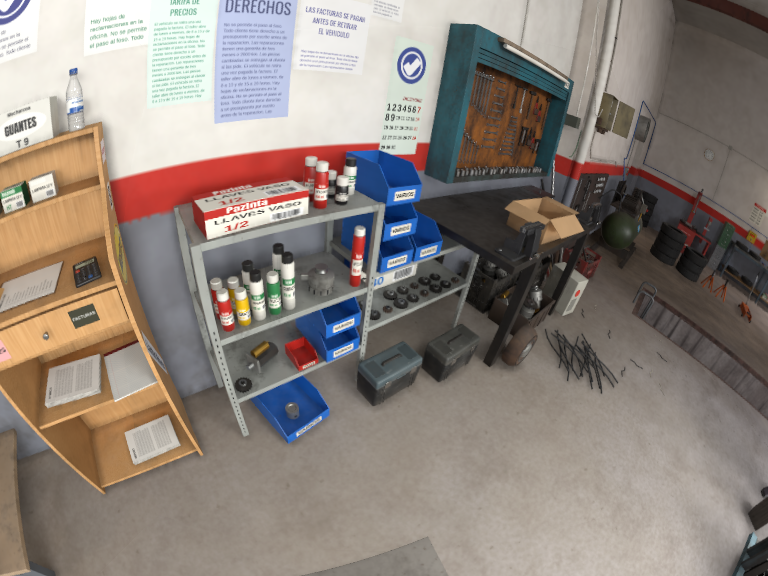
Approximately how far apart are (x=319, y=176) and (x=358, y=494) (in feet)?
4.82

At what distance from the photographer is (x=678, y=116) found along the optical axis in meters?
5.29

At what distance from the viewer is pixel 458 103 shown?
1698 mm

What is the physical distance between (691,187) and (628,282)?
5.33m

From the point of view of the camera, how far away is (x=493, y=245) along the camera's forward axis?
1.75 metres

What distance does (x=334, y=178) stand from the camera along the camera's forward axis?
4.417 ft

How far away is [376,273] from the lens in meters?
1.62

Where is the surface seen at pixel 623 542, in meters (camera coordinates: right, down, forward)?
(1.372, 1.458, 1.166)

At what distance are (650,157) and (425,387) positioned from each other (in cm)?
889.7

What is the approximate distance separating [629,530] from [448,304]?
7.428 ft

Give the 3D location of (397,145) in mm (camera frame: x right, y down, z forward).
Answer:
(78, -820, 1809)

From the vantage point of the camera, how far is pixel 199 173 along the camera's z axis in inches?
46.94

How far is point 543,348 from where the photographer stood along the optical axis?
8.273ft

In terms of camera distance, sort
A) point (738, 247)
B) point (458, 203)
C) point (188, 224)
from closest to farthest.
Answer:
point (188, 224) → point (458, 203) → point (738, 247)

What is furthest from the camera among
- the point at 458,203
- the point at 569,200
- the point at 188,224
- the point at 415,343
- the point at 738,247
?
the point at 738,247

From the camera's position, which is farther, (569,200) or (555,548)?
(569,200)

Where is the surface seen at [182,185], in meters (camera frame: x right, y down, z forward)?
(-0.832, -0.423, 1.167)

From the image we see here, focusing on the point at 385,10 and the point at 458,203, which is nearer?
the point at 385,10

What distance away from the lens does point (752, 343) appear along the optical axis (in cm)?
302.1

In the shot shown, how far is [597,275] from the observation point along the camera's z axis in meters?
3.82

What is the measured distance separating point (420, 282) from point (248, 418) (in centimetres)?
139.3

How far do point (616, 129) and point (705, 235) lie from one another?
20.154 ft

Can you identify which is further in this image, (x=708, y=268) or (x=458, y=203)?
(x=708, y=268)
